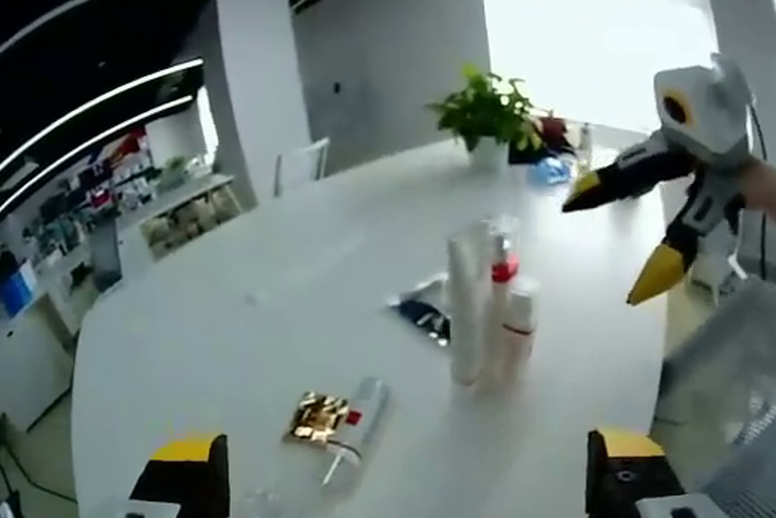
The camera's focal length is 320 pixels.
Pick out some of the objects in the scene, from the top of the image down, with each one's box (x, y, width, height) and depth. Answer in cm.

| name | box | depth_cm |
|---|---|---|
| green potted plant | [429, 64, 112, 107] | 84.8 |
| white chair | [274, 138, 56, 60] | 117.0 |
| green potted plant | [157, 156, 33, 36] | 303.9 |
| white bottle | [484, 228, 35, 152] | 26.3 |
| white bottle | [501, 274, 39, 102] | 26.0 |
| gold foil packet | [286, 392, 62, 54] | 31.6 |

